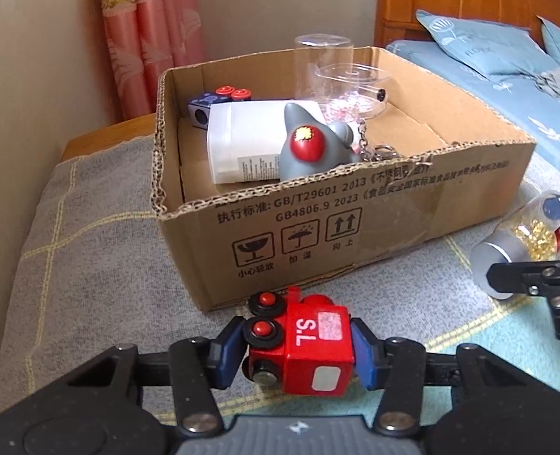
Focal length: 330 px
- farther from camera (the spot at column 410, row 9 vs the spot at column 292, row 296): the spot at column 410, row 9
- farther from camera (the spot at column 265, row 19 vs the spot at column 258, row 146): the spot at column 265, row 19
- farther from camera (the spot at column 484, row 324 vs the spot at column 295, row 390): the spot at column 484, row 324
- the spot at column 369, row 296 z-depth: 19.1 cm
- the spot at column 484, row 324–the spot at column 410, row 9 distance: 130.5 cm
- distance the spot at column 369, row 296 to the spot at column 265, row 19: 128.3 cm
- 3D dist the spot at column 295, row 390 to the spot at column 292, row 296: 4.5 cm
